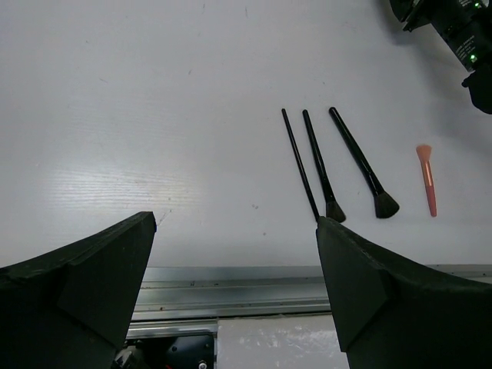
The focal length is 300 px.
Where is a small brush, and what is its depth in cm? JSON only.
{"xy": [424, 150], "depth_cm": 49.0}
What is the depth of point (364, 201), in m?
0.460
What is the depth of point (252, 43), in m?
0.451
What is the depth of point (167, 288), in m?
0.403
